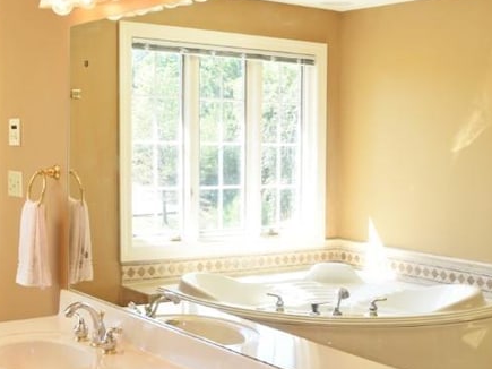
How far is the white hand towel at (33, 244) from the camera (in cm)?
314.6
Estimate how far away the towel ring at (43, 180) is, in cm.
326.9
